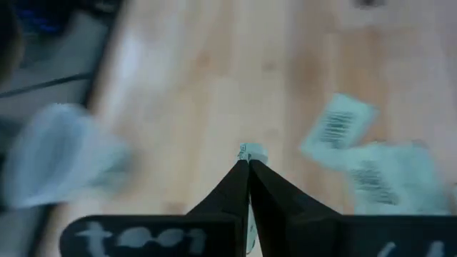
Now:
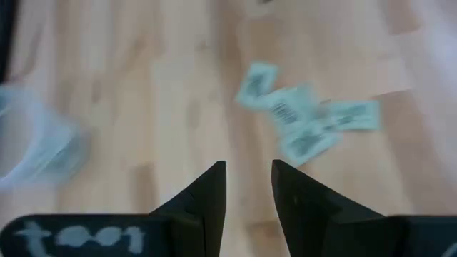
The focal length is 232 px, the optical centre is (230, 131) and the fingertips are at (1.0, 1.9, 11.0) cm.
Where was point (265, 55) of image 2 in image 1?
[359, 85]
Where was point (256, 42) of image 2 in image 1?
[349, 63]
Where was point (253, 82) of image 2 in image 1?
[331, 124]
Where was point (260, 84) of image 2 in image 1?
[342, 131]
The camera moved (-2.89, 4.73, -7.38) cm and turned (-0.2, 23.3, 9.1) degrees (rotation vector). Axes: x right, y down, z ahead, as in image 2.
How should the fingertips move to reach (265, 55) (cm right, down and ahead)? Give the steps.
In image 1: (359, 85)
Lens distortion: small
Without the rotation = (359, 85) rotated by (0.2, -23.3, -9.1) degrees = (246, 79)
Parallax in y = 79 − 55 = 24 px
Pixels from centre = 79 − 131 = -52 px
Depth = (focal length × move down − pixels from centre × move ahead) ÷ parallax = (232 × 4.73 − (-52) × (-7.38)) ÷ 24 = (1097.36 − 383.76) ÷ 24 = 713.6 ÷ 24 = 29.7 cm
Right of the camera = (x − centre x) × depth ÷ focal length = (265 − 230) × 29.7 ÷ 232 = 4.5 cm
Down from the camera = (y − centre y) × depth ÷ focal length = (55 − 131) × 29.7 ÷ 232 = -9.7 cm
Offset = (right, down, depth) − fingertips = (4.5, -9.7, 29.7) − (1.0, 1.9, 11.0) = (3.5, -11.6, 18.7) cm
If I closed now, would that point be between the fingertips? no
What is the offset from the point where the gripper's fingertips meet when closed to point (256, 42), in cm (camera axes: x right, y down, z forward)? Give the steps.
In image 1: (349, 63)
Lens distortion: small
Without the rotation = (349, 63) rotated by (0.2, -23.3, -9.1) degrees = (235, 60)
Parallax in x = 235 − 256 = -21 px
Pixels from centre = 235 − 230 = 5 px
Depth = (focal length × move right − pixels from centre × move ahead) ÷ parallax = (232 × (-2.89) − 5 × (-7.38)) ÷ (-21) = (-670.48 − (-36.9)) ÷ (-21) = -633.58 ÷ (-21) = 30.2 cm
Right of the camera = (x − centre x) × depth ÷ focal length = (256 − 230) × 30.2 ÷ 232 = 3.4 cm
Down from the camera = (y − centre y) × depth ÷ focal length = (42 − 131) × 30.2 ÷ 232 = -11.6 cm
Offset = (right, down, depth) − fingertips = (3.4, -11.6, 30.2) − (1.0, 1.9, 11.0) = (2.4, -13.5, 19.2) cm
If I closed now, would that point be between the fingertips? no
